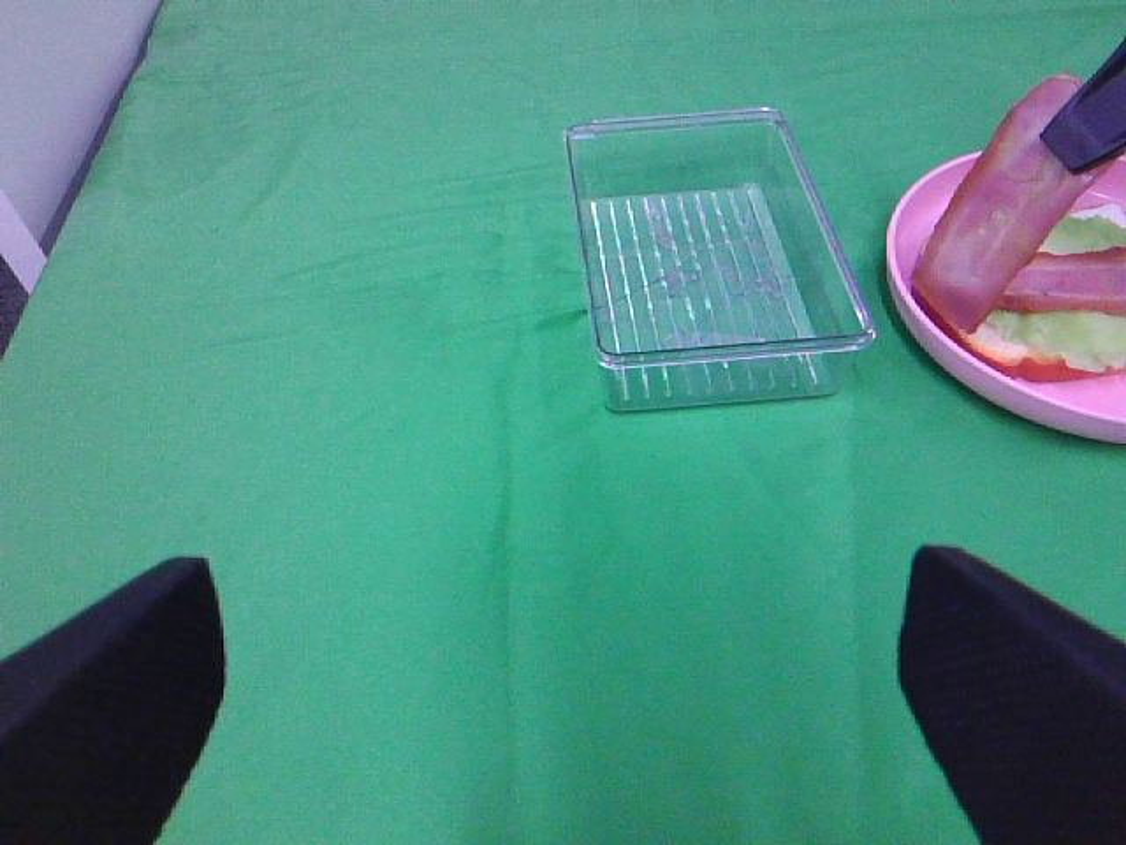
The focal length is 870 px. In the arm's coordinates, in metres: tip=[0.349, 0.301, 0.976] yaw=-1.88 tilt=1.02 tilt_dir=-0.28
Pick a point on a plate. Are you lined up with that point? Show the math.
Plate: at (1088, 405)
Going straight down, the gripper lands: below the image
Error right in the image ≈ 0.257 m
Error up in the image ≈ 0.206 m
Image right, in the arm's axes = (cos(yaw), sin(yaw)) = (cos(-1.88), sin(-1.88)) = (-0.304, -0.953)
Image up, in the arm's axes = (-sin(yaw), cos(yaw)) = (0.953, -0.304)
Move = error right · image right + error up · image up = 0.257 · (-0.304, -0.953) + 0.206 · (0.953, -0.304) = (0.118, -0.308) m
Goal = tip + move = (0.349, 0.301) + (0.118, -0.308) = (0.467, -0.007) m
Length of the move = √(0.118² + (-0.308)²) = 0.330 m
Lined up (within 0.02 m)? 0.330 ≥ 0.02, so no
